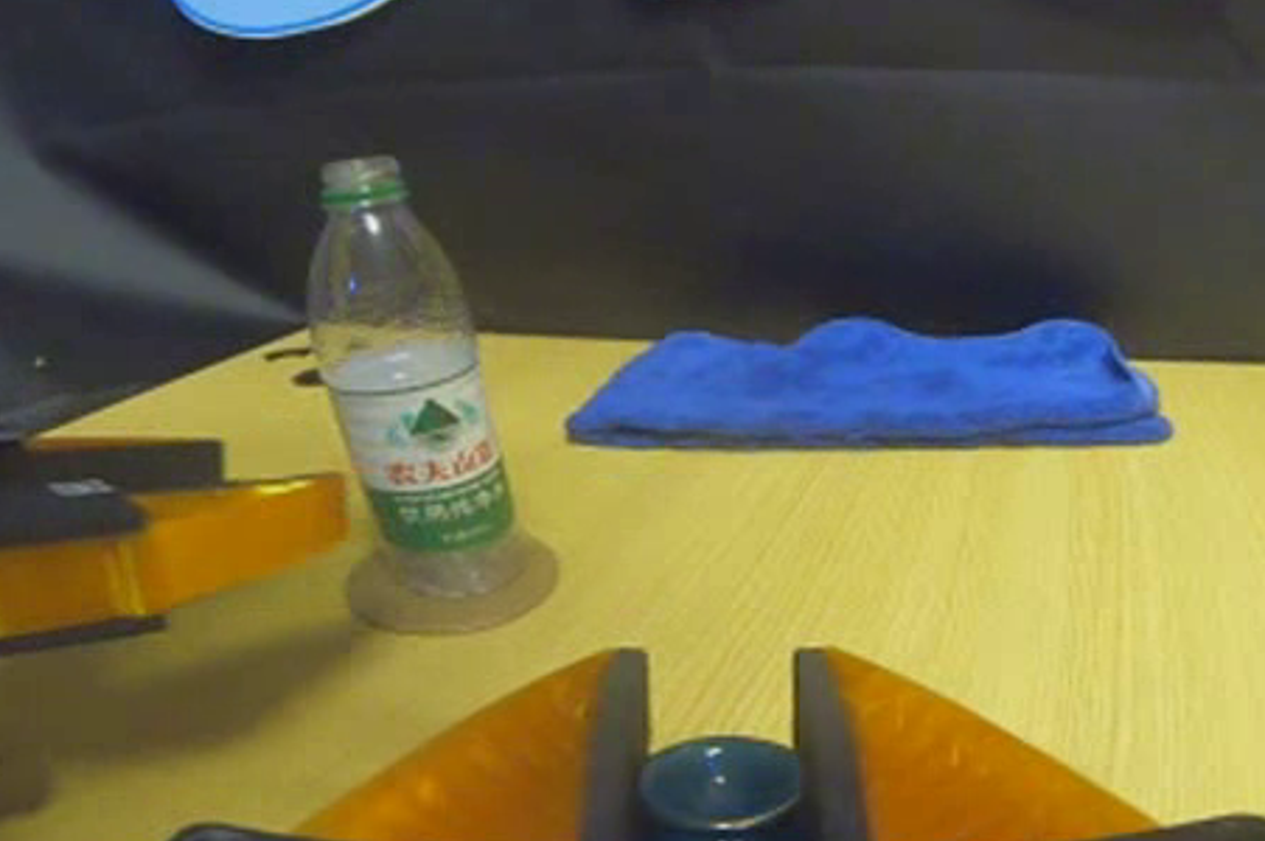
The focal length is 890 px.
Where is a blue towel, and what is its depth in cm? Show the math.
Position in the image: (879, 382)
Endpoints: (604, 385), (1145, 381)
Size in pixels = √((1145 − 604)² + (385 − 381)²) = 541 px
Real size ≈ 35.8 cm
Depth = focal length × real size / size in pixels = 890 × 35.8 / 541 = 58.9 cm
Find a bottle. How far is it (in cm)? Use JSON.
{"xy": [391, 320], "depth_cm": 33.5}
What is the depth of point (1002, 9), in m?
0.505
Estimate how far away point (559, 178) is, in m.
0.655
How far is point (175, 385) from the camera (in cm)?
75.0
